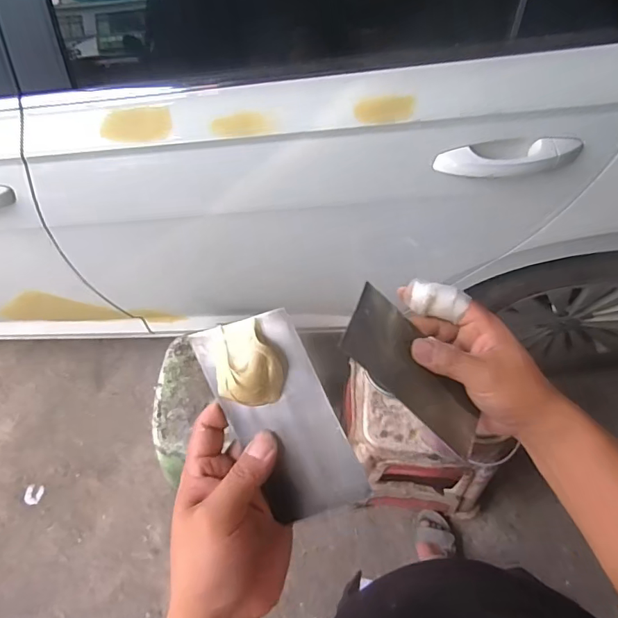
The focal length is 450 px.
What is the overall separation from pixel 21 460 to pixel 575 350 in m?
1.907

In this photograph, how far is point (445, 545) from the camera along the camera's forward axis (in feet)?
4.157

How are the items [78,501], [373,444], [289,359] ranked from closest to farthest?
[289,359], [373,444], [78,501]

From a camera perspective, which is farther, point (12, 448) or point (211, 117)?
point (12, 448)

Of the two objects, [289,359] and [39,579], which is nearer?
[289,359]

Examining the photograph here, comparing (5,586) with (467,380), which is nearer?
(467,380)

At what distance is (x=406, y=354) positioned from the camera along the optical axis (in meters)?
0.352

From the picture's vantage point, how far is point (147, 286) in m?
1.259

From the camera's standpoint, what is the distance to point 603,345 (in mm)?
1393

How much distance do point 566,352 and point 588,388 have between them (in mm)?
194

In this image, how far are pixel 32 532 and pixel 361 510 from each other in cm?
105.2

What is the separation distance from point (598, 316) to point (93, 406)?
5.585 feet

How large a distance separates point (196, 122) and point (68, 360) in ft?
4.628

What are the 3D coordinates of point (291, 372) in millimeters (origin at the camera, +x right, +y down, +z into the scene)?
(-11, 40, 288)

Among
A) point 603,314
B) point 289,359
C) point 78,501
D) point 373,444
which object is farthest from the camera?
point 78,501

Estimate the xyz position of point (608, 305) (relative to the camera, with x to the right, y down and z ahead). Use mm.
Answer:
(780, -11, 1162)

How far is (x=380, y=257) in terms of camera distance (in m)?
1.272

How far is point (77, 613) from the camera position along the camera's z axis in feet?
4.452

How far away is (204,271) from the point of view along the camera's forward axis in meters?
1.247

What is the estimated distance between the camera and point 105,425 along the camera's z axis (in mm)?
1677

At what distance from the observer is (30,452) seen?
1627 millimetres

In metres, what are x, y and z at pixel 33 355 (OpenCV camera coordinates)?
(-1.100, 0.182, 1.827)

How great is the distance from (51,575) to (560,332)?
171.7 centimetres
